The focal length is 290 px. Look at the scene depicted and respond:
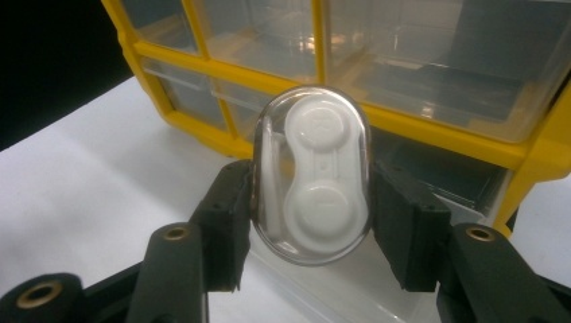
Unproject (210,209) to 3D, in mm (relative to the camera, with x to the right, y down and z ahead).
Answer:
(-17, 11, 67)

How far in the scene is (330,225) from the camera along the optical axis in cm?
8.0

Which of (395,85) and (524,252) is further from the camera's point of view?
(524,252)

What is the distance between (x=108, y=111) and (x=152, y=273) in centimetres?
48.4

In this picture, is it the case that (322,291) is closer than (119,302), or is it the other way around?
(119,302)

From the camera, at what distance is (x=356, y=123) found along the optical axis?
0.09 metres

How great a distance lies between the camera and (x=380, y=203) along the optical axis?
83 mm

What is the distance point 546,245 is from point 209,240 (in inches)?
11.17

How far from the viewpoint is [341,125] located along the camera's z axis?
86 mm

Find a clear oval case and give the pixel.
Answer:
(310, 172)

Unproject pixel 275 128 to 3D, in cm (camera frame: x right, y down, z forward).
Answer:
(-0.3, -1.0, 9.0)

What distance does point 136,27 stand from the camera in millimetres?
304

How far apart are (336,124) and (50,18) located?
513 mm

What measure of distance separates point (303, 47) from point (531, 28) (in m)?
0.12

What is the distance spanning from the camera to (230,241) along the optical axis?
0.07 metres

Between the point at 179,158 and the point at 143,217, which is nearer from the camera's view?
the point at 143,217

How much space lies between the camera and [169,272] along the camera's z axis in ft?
0.17

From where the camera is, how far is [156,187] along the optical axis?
32.9cm
